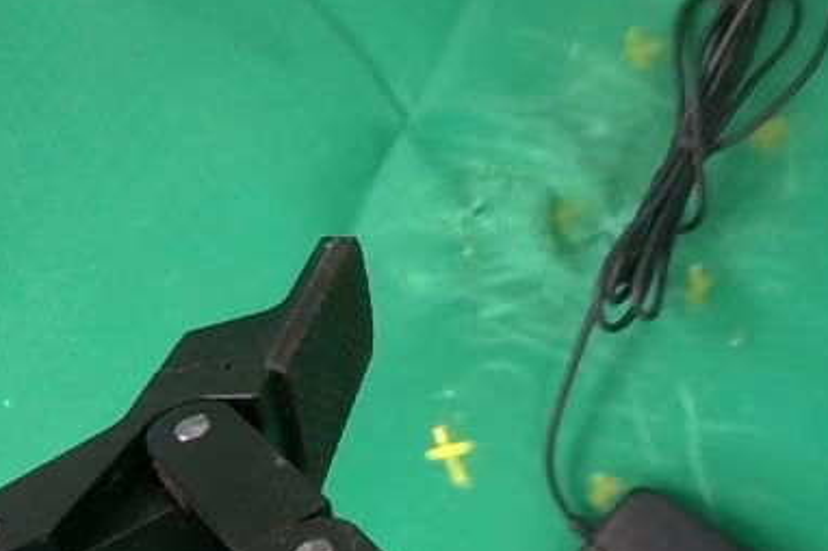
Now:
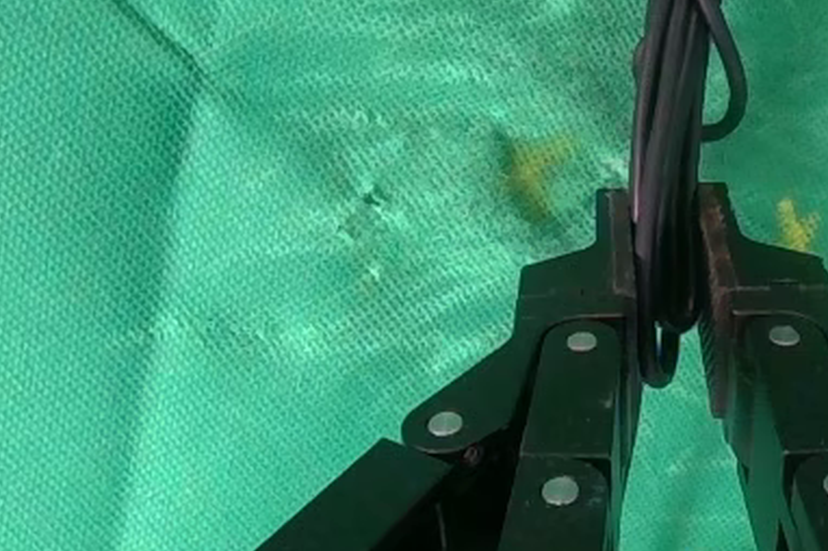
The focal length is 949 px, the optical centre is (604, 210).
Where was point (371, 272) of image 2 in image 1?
[467, 251]
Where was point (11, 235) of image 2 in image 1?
[284, 185]
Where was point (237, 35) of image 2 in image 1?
[431, 107]
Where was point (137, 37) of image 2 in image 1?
[382, 97]
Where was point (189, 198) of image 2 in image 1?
[382, 187]
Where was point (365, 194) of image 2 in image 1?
[475, 207]
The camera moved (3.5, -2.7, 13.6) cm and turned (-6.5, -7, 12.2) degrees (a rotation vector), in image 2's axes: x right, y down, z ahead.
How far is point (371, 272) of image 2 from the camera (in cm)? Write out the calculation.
In image 1: (467, 251)
Lens distortion: small
Without the rotation = (467, 251) rotated by (6.5, 7, -12.2) degrees = (583, 160)
Parallax in x = 583 - 371 = 212 px
Pixels from centre = 583 - 604 = -21 px
Depth = (focal length · move right - pixels from centre · move ahead) / parallax = (949 · 3.5 - (-21) · 13.6) / 212 = (3321.5 - (-285.6)) / 212 = 3607.1 / 212 = 17.0 cm
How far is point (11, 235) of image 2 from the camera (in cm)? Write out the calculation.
In image 1: (284, 185)
Lens distortion: small
Without the rotation = (284, 185) rotated by (6.5, 7, -12.2) degrees = (397, 134)
Parallax in x = 397 - 11 = 386 px
Pixels from centre = 397 - 604 = -207 px
Depth = (focal length · move right - pixels from centre · move ahead) / parallax = (949 · 3.5 - (-207) · 13.6) / 386 = (3321.5 - (-2815.2)) / 386 = 6136.7 / 386 = 15.9 cm
